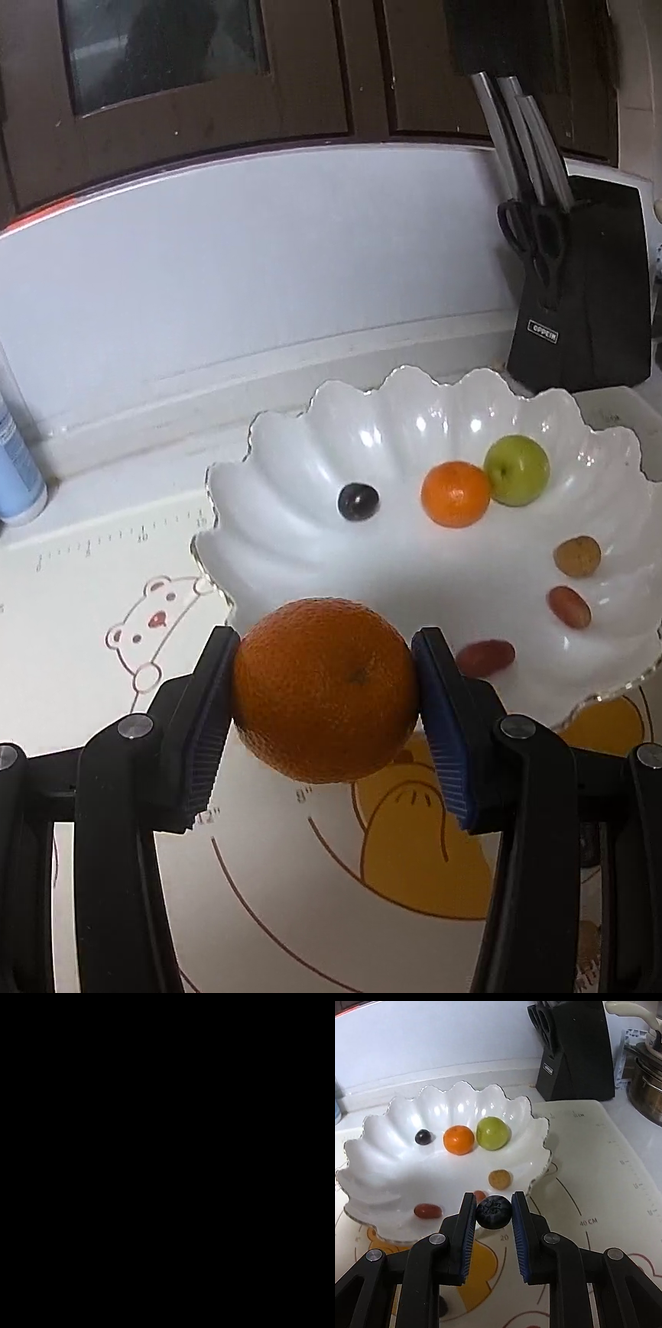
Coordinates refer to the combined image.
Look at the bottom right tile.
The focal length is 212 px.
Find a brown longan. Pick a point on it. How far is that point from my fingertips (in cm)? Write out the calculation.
Where the fingertips would meet: at (494, 1200), depth ≈ 12.9 cm
Brown longan: at (499, 1178), depth ≈ 25.2 cm
Ahead = object depth - fingertip depth = 25.2 - 12.9 = 12.3 cm
Right of the fingertips ≈ 0.7 cm
Down from the fingertips ≈ 0.7 cm
Distance = √(ahead² + right² + down²) = √(12.3² + 0.7² + 0.7²) = 12.3 cm
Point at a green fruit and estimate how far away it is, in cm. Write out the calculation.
Position in the image: (493, 1133)
Edge pixels: (478, 1122), (504, 1145)
Size in the image = √((504 - 478)² + (1145 - 1122)²) = 35 px
Actual size ≈ 5.0 cm
Distance from the camera = focal length × actual size / size in the image = 212 × 5.0 / 35 = 30.3 cm
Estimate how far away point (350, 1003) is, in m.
0.345
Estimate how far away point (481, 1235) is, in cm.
22.8
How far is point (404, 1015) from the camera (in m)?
0.356
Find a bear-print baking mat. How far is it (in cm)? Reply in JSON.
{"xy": [610, 1215], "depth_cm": 23.0}
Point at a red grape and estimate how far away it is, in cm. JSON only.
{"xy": [427, 1210], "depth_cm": 22.7}
